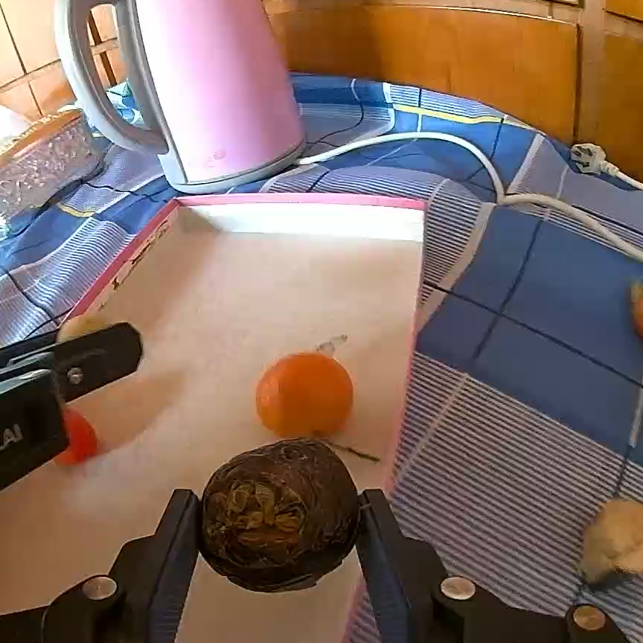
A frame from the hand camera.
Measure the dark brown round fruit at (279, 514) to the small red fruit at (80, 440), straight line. roughly 5.5 in
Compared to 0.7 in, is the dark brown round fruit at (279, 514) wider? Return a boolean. true
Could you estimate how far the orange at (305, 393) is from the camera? roughly 7.0 in
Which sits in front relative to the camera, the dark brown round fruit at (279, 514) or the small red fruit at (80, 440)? the dark brown round fruit
